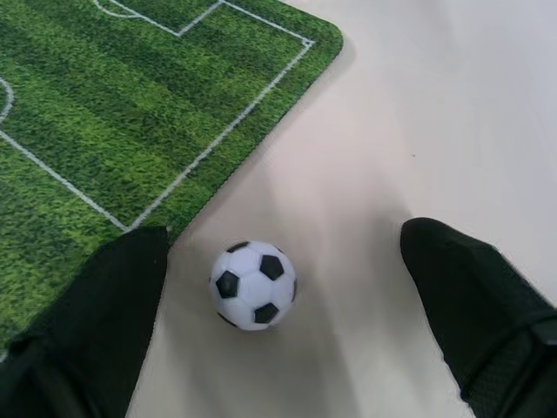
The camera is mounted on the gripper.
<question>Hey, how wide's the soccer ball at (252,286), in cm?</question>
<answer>2.2</answer>
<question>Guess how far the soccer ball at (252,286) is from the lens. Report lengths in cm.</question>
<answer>8.5</answer>
